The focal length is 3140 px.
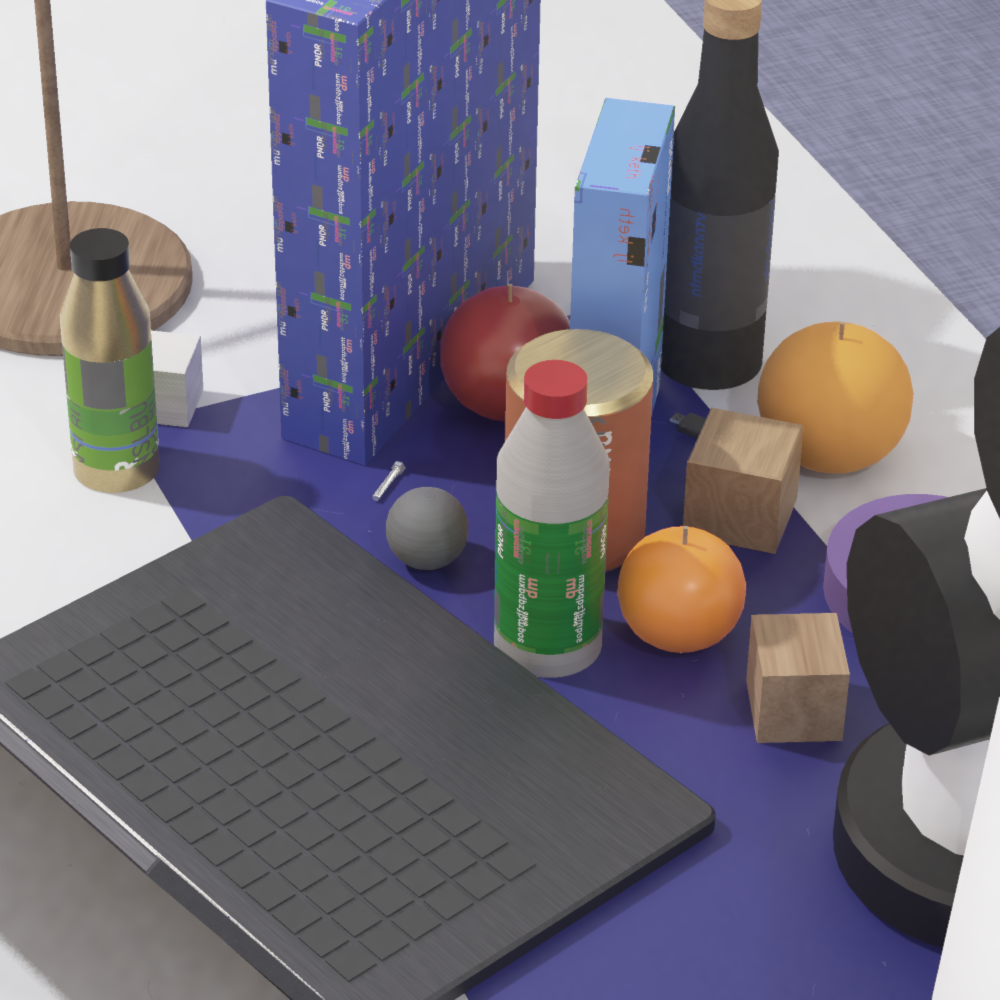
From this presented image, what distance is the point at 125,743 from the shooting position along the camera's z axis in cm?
149.8

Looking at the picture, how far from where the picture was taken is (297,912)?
1.41 metres

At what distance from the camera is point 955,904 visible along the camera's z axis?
3.869 ft

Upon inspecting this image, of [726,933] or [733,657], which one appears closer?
[726,933]

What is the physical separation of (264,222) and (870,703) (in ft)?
1.77

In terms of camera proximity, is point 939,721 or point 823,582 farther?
point 823,582

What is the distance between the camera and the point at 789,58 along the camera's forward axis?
11.052 ft

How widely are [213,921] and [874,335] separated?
23.40 inches

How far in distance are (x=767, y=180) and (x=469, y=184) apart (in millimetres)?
162

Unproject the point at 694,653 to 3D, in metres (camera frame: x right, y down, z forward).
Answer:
(0.098, 0.077, 1.574)

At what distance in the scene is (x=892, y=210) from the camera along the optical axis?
10.277 feet

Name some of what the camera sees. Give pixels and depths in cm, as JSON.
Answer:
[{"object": "cube", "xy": [743, 479], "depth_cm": 161.4}, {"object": "block", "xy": [797, 677], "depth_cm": 149.8}]

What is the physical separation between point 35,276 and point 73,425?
183mm

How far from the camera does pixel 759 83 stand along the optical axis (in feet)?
10.91

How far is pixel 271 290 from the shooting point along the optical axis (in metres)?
1.83

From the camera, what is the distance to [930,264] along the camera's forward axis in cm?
305.6

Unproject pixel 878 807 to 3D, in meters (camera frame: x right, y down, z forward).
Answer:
(0.173, 0.141, 1.437)

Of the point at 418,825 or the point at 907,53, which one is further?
the point at 907,53
